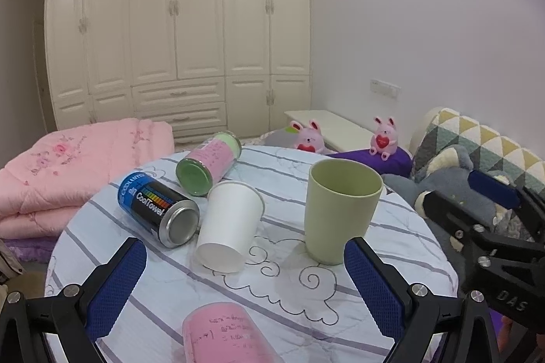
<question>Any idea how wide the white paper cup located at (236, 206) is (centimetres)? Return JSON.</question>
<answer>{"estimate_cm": 5.6}</answer>
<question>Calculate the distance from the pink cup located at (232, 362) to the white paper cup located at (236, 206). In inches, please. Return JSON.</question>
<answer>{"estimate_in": 6.6}</answer>
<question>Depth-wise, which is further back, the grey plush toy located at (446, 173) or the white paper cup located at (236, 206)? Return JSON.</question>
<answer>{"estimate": "grey plush toy"}</answer>
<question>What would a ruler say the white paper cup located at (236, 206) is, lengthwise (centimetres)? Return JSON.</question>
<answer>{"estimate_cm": 10.3}</answer>
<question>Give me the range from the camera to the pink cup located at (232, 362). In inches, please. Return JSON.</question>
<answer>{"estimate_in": 4.1}</answer>
